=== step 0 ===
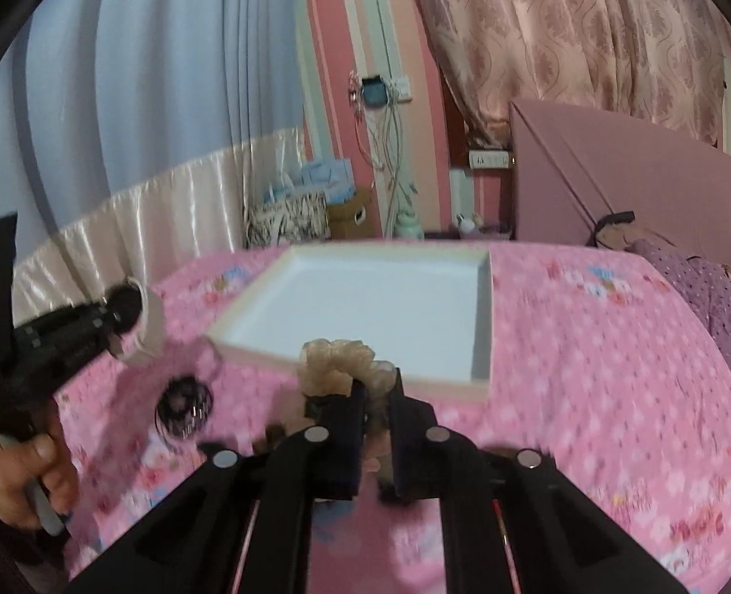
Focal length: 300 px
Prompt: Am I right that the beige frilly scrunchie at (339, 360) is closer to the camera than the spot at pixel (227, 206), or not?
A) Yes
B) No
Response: A

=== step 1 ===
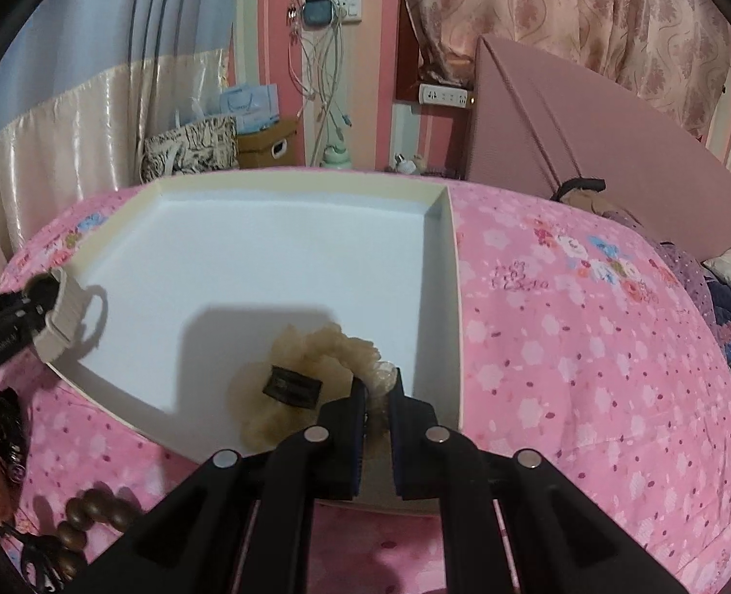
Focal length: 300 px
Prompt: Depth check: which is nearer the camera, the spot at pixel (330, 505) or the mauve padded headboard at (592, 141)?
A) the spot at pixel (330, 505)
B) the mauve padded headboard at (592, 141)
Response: A

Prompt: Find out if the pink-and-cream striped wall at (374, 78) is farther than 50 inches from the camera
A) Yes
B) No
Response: B

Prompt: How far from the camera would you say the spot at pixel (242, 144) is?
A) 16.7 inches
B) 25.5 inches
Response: B

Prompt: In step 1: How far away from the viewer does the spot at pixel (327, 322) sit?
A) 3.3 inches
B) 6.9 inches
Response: B

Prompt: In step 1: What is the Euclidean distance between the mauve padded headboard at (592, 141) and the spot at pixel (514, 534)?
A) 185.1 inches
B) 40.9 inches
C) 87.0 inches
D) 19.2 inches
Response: B

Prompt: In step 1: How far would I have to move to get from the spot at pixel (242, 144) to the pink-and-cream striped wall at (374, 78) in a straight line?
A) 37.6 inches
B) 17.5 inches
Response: B

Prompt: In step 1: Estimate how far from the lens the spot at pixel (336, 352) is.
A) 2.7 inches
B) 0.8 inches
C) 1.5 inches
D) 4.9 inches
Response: D

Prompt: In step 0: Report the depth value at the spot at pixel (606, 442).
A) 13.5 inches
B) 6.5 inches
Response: B

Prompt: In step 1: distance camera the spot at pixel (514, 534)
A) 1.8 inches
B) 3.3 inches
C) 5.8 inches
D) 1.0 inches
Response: A

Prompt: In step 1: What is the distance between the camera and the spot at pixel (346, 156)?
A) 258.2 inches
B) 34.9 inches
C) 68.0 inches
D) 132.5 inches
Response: B

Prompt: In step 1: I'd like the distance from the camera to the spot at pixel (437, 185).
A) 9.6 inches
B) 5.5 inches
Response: A

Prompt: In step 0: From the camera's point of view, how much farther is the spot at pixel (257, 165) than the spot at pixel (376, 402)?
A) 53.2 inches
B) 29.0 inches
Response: B

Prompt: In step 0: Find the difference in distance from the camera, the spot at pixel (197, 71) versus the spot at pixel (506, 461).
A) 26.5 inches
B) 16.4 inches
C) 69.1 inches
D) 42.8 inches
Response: B

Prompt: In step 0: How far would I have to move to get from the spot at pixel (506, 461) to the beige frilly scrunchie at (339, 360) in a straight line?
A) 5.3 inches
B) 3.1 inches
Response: B

